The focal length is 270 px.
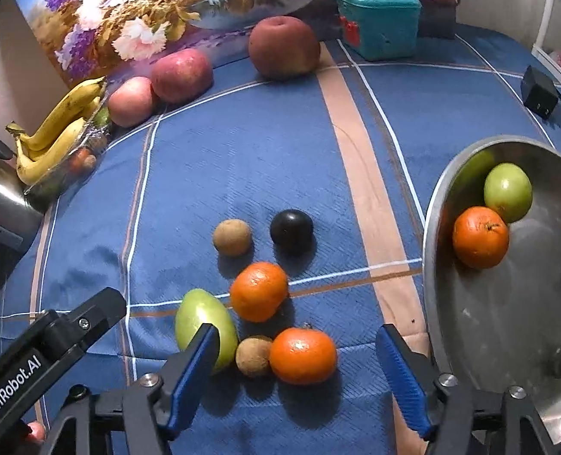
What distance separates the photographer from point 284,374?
0.400 feet

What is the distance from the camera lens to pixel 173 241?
203 millimetres

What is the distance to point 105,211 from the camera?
0.248 metres

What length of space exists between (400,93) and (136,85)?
0.308 m

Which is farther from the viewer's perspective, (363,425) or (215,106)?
(215,106)

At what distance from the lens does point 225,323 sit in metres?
0.143

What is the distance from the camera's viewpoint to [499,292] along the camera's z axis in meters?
0.127

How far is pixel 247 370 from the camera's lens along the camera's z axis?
134mm

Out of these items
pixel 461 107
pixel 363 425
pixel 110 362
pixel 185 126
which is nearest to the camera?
pixel 363 425

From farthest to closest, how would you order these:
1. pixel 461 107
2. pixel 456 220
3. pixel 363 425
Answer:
pixel 461 107
pixel 456 220
pixel 363 425

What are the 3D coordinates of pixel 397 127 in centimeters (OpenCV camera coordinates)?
(9.7, -8.7, 19.6)

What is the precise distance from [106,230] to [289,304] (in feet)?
0.685

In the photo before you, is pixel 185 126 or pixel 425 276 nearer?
pixel 425 276

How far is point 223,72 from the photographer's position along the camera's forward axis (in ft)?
0.991

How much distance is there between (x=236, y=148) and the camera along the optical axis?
0.740 ft

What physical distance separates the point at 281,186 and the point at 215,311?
0.334 feet

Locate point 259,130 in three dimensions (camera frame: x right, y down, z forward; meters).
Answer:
(-0.020, -0.089, 0.229)

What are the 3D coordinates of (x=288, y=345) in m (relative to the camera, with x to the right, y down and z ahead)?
(0.004, 0.060, 0.124)

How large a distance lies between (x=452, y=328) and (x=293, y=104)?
226 millimetres

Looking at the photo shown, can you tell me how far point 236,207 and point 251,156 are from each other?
4.9 centimetres

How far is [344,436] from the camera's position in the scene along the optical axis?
0.384 feet

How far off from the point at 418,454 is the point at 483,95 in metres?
0.332

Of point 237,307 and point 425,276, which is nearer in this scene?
point 425,276
